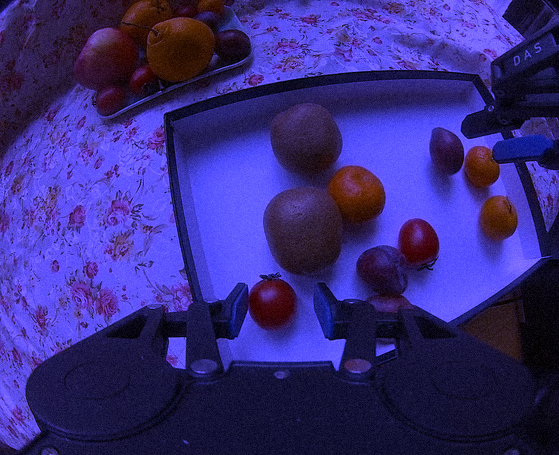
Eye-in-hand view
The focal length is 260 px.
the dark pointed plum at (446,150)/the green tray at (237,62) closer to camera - The dark pointed plum
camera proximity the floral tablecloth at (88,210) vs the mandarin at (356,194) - The mandarin
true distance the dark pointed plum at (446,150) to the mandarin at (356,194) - 9 cm
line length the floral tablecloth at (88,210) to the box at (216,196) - 13 cm
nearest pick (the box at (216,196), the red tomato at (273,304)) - The red tomato
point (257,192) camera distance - 20 cm
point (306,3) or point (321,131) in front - Point (321,131)
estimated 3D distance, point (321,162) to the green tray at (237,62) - 16 cm
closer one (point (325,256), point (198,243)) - Point (325,256)
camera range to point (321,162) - 18 cm
